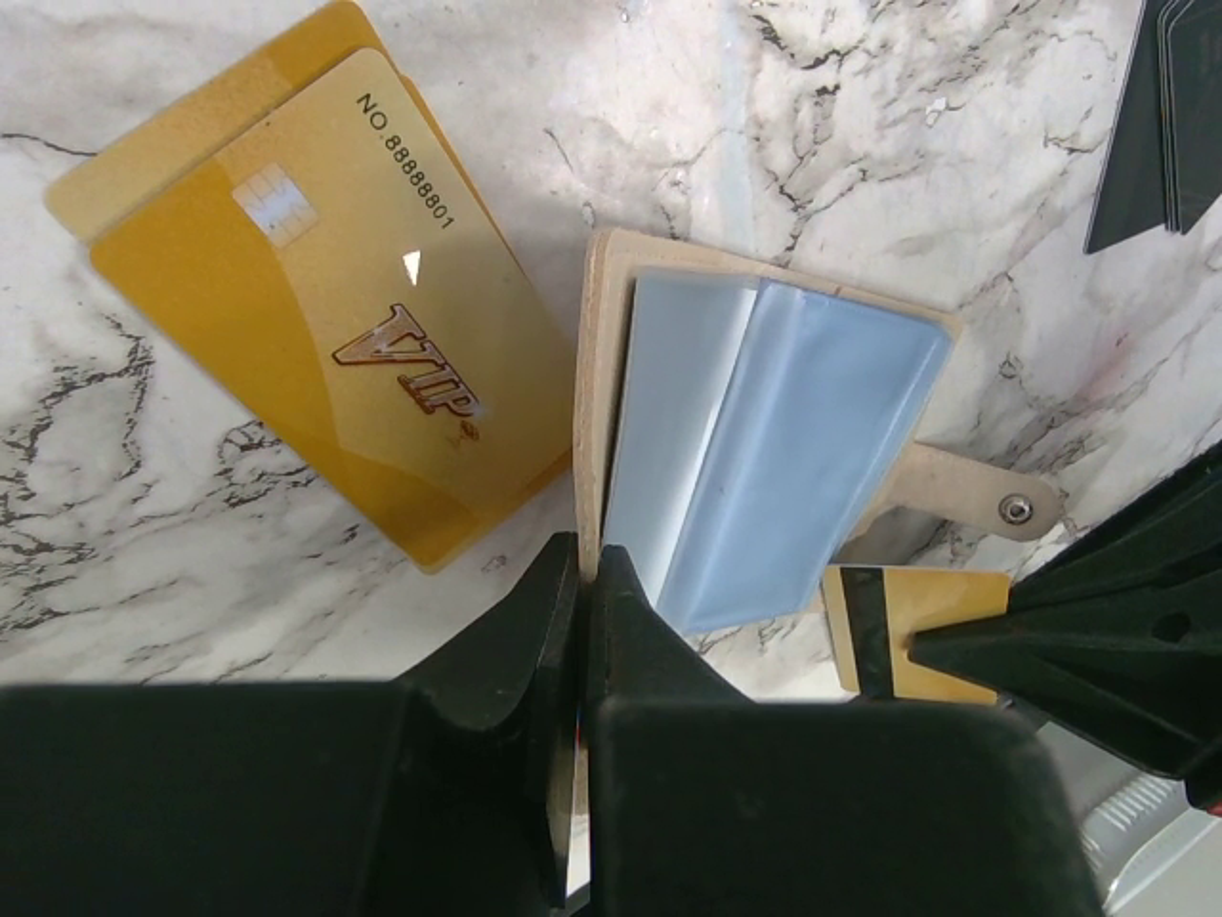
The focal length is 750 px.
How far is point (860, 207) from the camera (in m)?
0.18
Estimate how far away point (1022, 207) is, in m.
0.22
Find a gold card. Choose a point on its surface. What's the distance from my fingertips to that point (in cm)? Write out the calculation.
Where the fingertips would meet: at (584, 562), depth ~ 14.9 cm
Gold card: at (329, 266), depth ~ 12.6 cm
Forward = object depth - fingertip depth = 12.6 - 14.9 = -2.3 cm
Right of the fingertips ~ -4.2 cm
Down from the fingertips ~ -5.3 cm
Total distance = sqrt(forward**2 + right**2 + down**2) = sqrt((-2.3)**2 + (-4.2)**2 + (-5.3)**2) = 7.1 cm
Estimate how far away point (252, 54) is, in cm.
10.9
